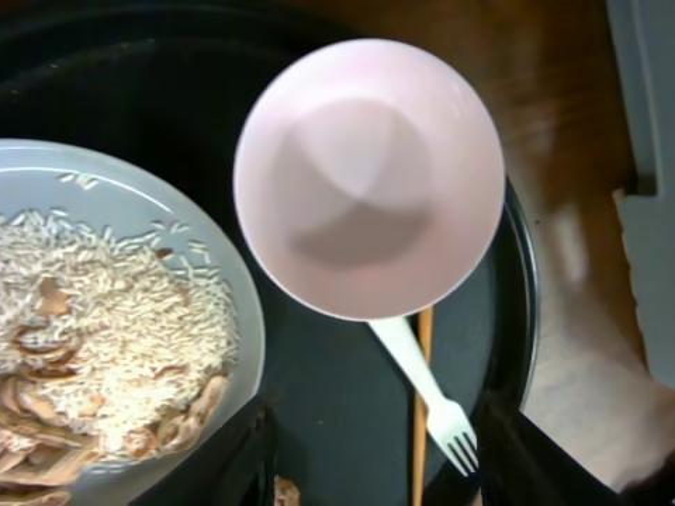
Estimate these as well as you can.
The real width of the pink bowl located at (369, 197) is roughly 11.8 cm.
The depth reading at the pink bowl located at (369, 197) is 24.2 cm.
